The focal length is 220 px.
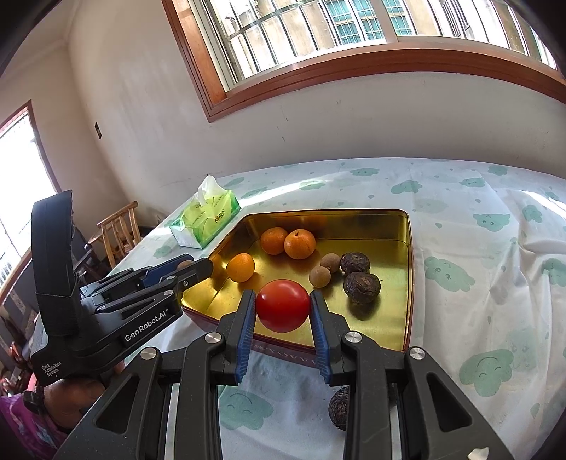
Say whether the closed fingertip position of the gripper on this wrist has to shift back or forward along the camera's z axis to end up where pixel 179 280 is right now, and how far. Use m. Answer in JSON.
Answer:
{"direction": "forward", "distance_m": 0.028}

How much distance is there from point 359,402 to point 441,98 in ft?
2.135

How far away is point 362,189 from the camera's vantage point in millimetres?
389

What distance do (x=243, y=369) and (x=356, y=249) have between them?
229 millimetres

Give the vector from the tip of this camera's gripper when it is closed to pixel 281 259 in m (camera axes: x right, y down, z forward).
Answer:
(-0.003, -0.011, 0.175)

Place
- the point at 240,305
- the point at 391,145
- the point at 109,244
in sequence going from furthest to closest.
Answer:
the point at 109,244 → the point at 391,145 → the point at 240,305

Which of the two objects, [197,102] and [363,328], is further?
[197,102]

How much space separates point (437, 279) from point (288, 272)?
0.183 meters

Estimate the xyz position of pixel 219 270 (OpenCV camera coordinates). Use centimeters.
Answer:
(-8.6, 4.1, 29.0)

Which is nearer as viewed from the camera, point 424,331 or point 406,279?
point 424,331

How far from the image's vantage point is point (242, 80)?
0.748 m

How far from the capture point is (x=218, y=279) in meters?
0.287

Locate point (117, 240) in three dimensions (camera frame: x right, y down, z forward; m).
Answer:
(-1.026, 0.000, 1.073)

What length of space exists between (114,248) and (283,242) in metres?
1.425

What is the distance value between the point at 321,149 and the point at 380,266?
1.781ft

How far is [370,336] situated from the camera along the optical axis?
17.7 centimetres

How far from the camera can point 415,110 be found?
1.395ft

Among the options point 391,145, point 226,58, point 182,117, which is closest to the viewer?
point 391,145

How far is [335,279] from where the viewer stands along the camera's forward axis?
245mm

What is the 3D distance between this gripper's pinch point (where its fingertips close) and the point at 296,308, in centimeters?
2.2

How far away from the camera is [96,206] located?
1.938m

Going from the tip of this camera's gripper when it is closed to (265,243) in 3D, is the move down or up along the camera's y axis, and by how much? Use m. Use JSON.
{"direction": "up", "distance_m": 0.033}

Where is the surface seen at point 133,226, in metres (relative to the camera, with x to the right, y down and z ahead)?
(-0.834, -0.082, 1.018)

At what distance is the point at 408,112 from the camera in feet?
1.450

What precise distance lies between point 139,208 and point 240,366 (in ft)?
8.374

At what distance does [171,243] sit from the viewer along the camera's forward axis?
467mm
